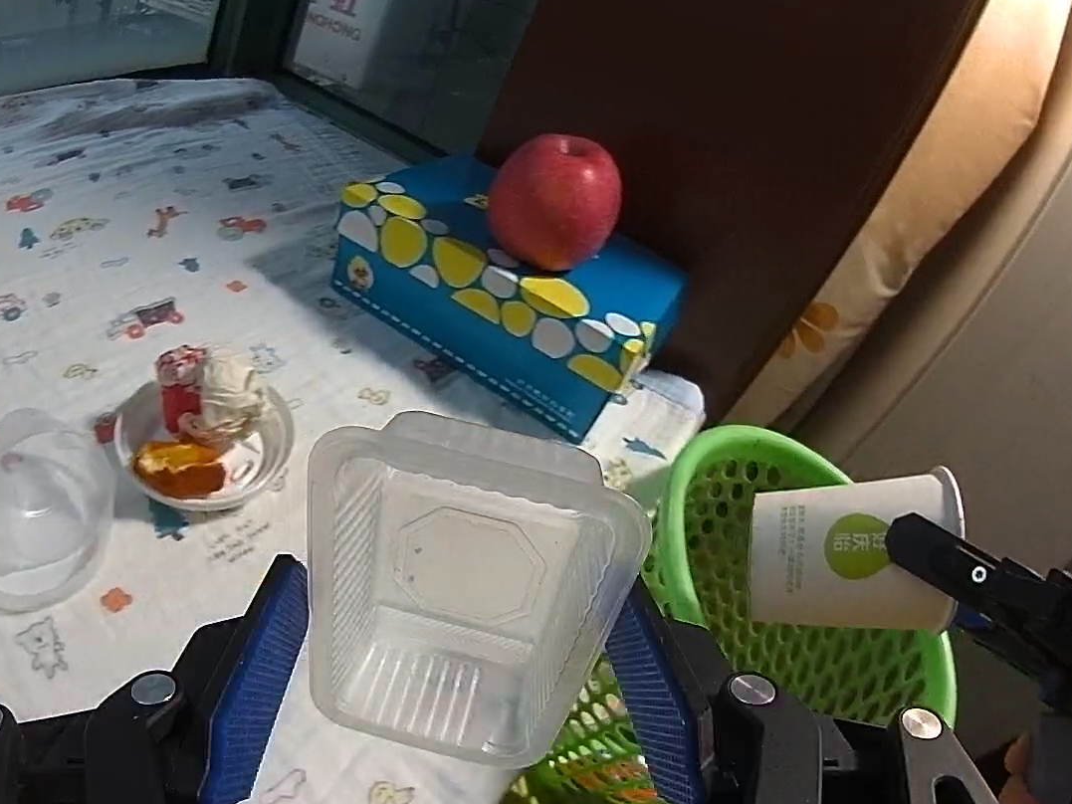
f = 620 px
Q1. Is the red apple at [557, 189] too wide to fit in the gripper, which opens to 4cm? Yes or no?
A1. yes

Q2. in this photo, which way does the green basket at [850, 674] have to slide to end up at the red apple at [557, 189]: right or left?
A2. left

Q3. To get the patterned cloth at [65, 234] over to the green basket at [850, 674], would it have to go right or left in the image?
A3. right

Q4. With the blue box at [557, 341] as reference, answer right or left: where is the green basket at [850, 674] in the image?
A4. right

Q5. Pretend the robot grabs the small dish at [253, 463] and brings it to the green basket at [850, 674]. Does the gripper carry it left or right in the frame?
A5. right

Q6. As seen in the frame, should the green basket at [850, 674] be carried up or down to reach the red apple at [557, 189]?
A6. up

